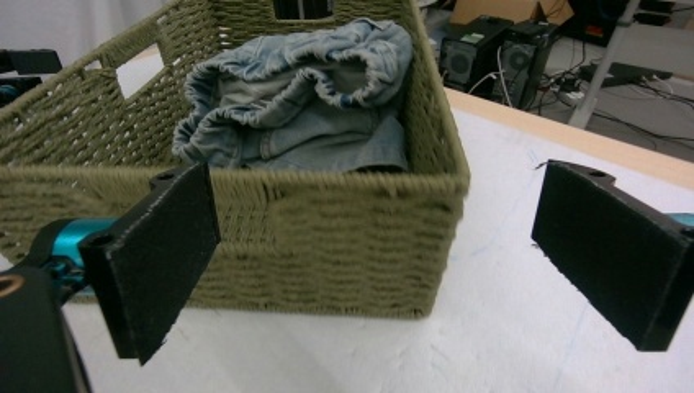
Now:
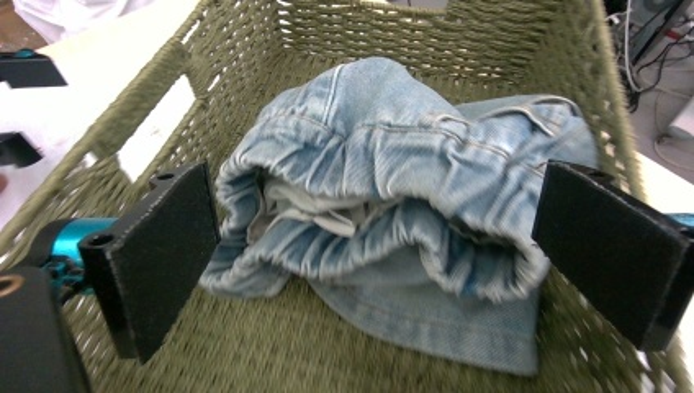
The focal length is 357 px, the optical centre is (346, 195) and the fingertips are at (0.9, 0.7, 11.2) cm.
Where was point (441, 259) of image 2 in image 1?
[326, 85]
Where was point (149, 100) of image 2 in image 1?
[136, 46]
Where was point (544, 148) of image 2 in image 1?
[381, 37]
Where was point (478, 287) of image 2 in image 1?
[349, 96]
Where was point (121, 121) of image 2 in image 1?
[119, 49]
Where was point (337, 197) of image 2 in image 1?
[264, 77]
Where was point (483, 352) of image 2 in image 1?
[370, 158]
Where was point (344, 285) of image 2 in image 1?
[277, 154]
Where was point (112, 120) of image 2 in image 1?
[113, 45]
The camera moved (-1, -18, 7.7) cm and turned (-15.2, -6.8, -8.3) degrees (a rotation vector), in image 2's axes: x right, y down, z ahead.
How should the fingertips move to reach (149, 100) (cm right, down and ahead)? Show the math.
Same point in image 1: (136, 46)
Lens distortion: small
Corrected for the turn = (136, 46) rotated by (15.2, 6.8, 8.3) degrees = (192, -99)
Disparity in y = -99 - 100 = -199 px
Pixels from centre = -99 - 195 = -294 px
Depth = (focal length * move down - pixels from centre * move ahead) / disparity = (357 * (-18) - (-294) * 7.7) / (-199) = (-6426 - (-2263.8)) / (-199) = -4162.2 / (-199) = 20.9 cm
Right of the camera ~ -11.6 cm
Down from the camera ~ -5.7 cm
Offset = (right, down, depth) - fingertips = (-11.6, -5.7, 20.9) - (0.9, 0.7, 11.2) = (-12.5, -6.4, 9.7) cm
Between the fingers? no
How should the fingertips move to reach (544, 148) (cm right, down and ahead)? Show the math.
Same point in image 1: (381, 37)
Lens distortion: small
Corrected for the turn = (381, 37) rotated by (15.2, 6.8, 8.3) degrees = (470, -89)
Disparity in y = -89 - 148 = -237 px
Pixels from centre = -89 - 195 = -284 px
Depth = (focal length * move down - pixels from centre * move ahead) / disparity = (357 * (-18) - (-284) * 7.7) / (-237) = (-6426 - (-2186.8)) / (-237) = -4239.2 / (-237) = 17.9 cm
Right of the camera = (x - centre x) * depth / focal length = (544 - 346) * 17.9 / 357 = 9.9 cm
Down from the camera = (y - centre y) * depth / focal length = (148 - 195) * 17.9 / 357 = -2.4 cm
Offset = (right, down, depth) - fingertips = (9.9, -2.4, 17.9) - (0.9, 0.7, 11.2) = (9.0, -3.1, 6.7) cm
Between the fingers? no
